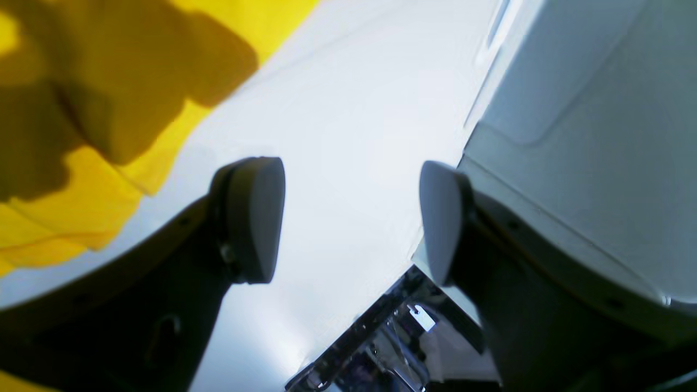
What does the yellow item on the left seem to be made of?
Soft fabric
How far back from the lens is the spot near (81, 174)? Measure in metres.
0.128 metres or so.
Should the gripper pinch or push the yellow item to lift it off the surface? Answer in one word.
Pinch
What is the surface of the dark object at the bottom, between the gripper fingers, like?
Shiny, with bright reflections
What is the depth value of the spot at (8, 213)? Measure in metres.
It's roughly 0.116 metres from the lens.
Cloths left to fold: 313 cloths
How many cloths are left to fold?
There are 313 cloths left to fold.
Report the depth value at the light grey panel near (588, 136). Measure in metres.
Somewhere near 0.394 metres.
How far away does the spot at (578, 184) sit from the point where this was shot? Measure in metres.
Roughly 0.442 metres from the viewpoint.
